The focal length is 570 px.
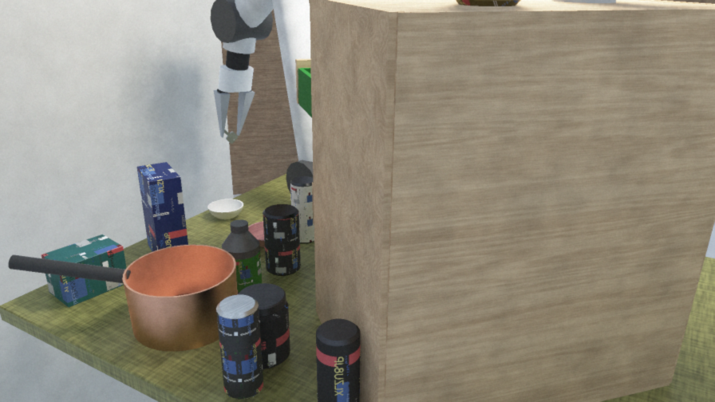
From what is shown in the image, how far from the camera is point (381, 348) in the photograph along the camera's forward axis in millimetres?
619

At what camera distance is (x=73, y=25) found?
1.24 m

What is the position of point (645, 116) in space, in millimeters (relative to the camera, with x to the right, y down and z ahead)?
(307, -91, 605)

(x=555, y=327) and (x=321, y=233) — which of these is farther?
(x=321, y=233)

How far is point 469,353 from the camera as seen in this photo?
0.66 metres

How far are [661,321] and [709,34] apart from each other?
36.1 cm

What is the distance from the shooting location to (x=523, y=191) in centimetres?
59.4

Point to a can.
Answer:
(240, 346)

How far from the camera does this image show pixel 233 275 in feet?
2.90

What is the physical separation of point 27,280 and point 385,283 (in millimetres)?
1032

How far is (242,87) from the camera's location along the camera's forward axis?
4.591ft

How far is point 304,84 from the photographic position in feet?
3.17

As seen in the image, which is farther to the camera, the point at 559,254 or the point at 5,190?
the point at 5,190

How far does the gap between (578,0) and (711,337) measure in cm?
58.2

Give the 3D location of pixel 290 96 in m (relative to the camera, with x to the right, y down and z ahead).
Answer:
(-0.142, -0.224, 1.209)

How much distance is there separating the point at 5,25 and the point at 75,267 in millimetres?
583

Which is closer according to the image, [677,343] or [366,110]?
[366,110]

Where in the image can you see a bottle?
(244, 254)

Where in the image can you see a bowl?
(224,206)

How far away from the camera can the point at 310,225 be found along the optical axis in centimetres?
117.0

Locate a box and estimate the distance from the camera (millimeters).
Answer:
[88,254], 971 millimeters
